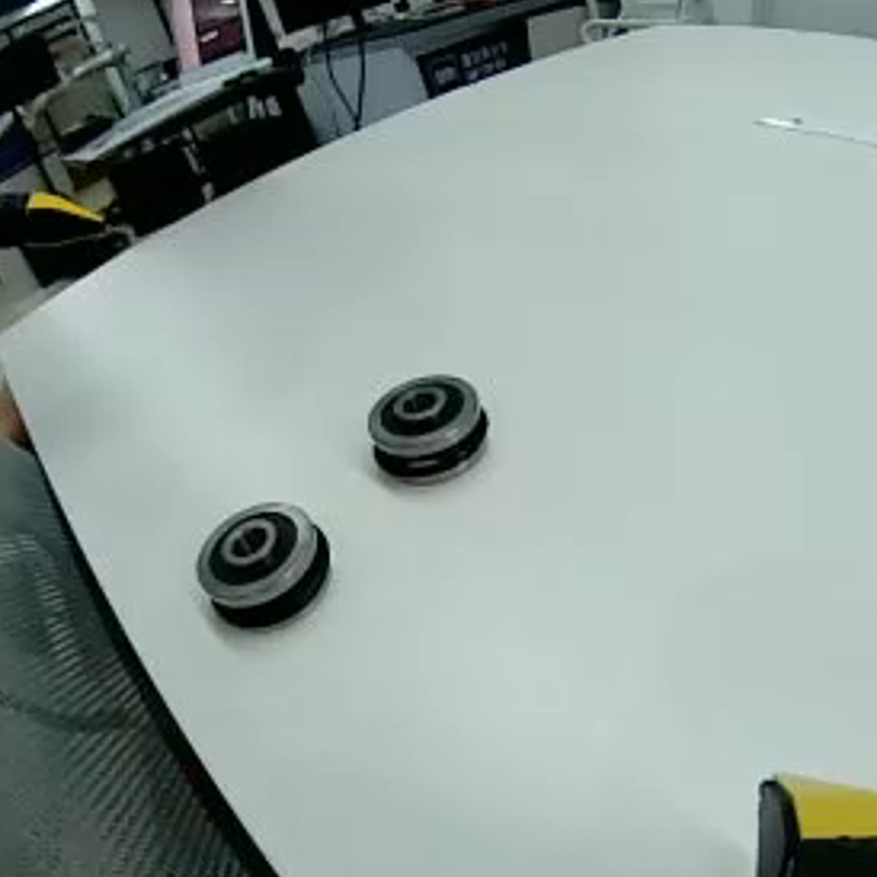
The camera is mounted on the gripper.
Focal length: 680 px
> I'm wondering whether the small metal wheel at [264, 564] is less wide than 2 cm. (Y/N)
N
